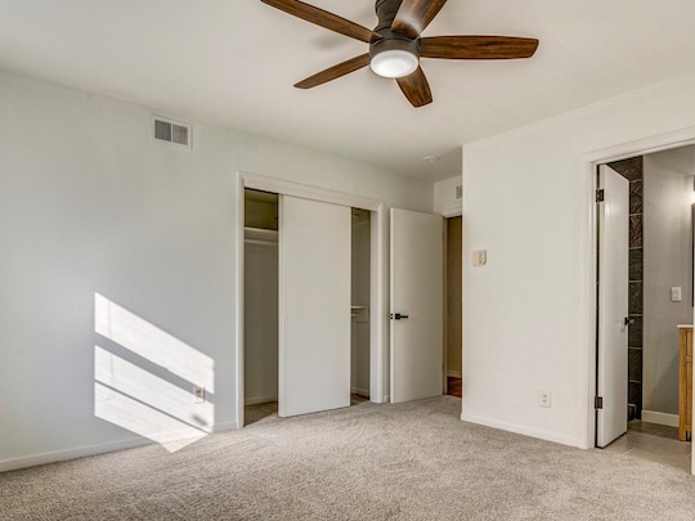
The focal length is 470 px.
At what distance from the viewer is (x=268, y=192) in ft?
14.0

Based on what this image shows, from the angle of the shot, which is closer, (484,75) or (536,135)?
(484,75)

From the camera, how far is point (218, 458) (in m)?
3.12

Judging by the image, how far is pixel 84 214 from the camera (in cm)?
322

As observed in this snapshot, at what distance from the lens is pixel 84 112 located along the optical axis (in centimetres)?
326

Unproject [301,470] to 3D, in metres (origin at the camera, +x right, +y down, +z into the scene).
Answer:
(-0.28, 1.29, 2.89)

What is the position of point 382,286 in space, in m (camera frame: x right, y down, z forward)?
(0.37, 0.27, 4.95)

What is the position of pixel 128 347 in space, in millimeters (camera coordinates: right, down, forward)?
(-1552, 620, 3339)

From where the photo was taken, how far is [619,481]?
107 inches

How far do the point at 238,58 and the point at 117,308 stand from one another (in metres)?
1.88

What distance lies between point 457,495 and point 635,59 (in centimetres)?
268

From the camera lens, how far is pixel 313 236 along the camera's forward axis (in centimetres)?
451

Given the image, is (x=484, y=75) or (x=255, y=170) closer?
(x=484, y=75)

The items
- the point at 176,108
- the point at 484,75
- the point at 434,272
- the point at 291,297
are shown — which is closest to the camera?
the point at 484,75

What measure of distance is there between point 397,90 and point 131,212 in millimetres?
2068

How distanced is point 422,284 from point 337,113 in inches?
88.8

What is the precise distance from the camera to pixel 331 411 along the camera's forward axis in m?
4.48

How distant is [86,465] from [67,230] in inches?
59.7

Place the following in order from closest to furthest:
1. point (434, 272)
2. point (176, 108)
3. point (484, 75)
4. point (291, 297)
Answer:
1. point (484, 75)
2. point (176, 108)
3. point (291, 297)
4. point (434, 272)

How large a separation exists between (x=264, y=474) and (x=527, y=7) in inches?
114

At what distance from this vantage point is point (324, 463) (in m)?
3.01

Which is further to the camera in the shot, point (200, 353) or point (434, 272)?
point (434, 272)

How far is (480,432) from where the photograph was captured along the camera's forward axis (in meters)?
3.73
